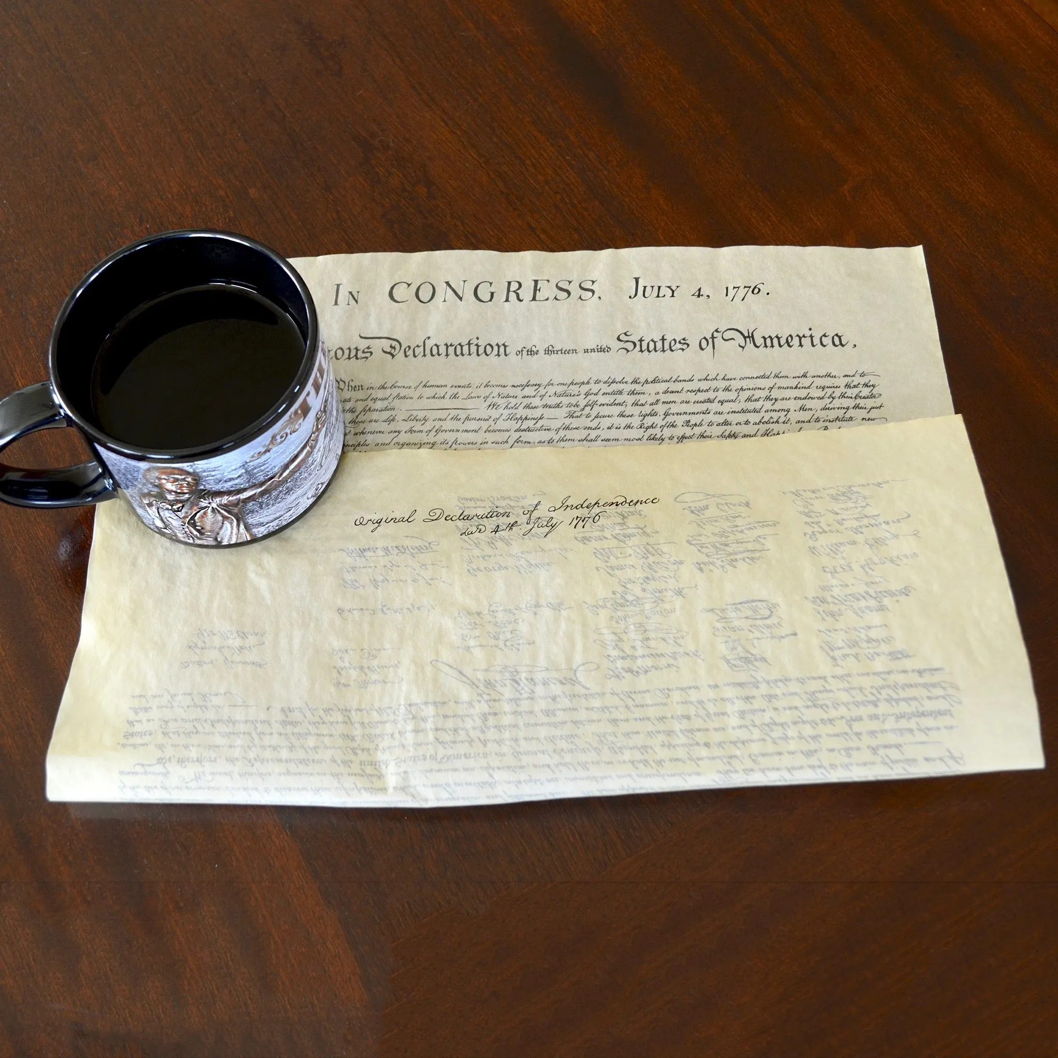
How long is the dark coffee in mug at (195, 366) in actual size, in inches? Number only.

2.8

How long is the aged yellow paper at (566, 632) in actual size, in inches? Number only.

12.4

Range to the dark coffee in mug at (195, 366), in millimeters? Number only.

497

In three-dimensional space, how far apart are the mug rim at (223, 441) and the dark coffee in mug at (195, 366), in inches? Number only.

2.0

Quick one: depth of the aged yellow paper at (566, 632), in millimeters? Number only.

511

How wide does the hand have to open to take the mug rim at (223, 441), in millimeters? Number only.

84

